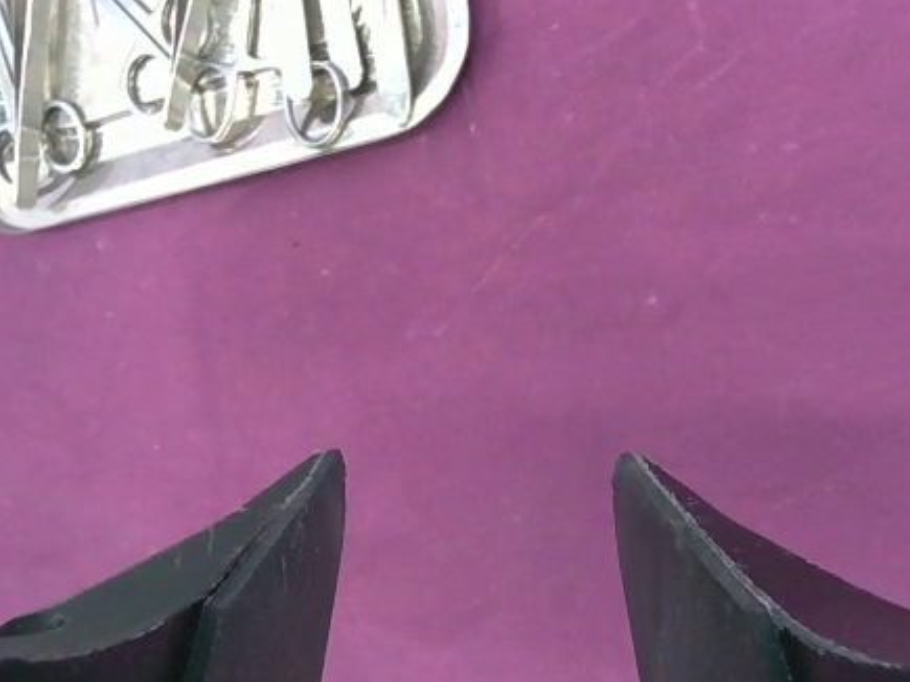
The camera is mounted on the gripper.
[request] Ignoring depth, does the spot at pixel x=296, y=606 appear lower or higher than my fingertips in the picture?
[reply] In the picture, the spot at pixel x=296, y=606 appears lower than the fingertips.
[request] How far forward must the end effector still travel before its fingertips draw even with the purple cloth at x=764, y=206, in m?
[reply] 0.104m from the fingertips.
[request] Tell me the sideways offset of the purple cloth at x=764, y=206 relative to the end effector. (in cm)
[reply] Roughly 8.0cm to the right.
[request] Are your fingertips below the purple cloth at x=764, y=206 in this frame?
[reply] Yes.
